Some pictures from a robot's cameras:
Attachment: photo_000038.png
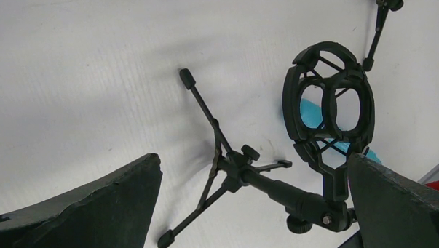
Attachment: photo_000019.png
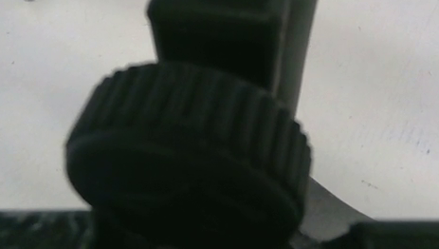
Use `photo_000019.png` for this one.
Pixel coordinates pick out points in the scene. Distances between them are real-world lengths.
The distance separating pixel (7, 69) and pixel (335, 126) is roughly 20 cm.
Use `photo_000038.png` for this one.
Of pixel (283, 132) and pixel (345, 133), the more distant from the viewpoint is pixel (283, 132).
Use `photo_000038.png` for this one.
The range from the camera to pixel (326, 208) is 22 cm.
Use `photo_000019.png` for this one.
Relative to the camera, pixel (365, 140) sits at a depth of 21 cm.
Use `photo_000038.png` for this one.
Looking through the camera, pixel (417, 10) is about 54 cm away.
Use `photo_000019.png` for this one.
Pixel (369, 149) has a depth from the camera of 21 cm.
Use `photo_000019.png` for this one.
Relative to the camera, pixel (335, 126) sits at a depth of 22 cm.
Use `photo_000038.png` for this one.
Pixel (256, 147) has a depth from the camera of 41 cm.
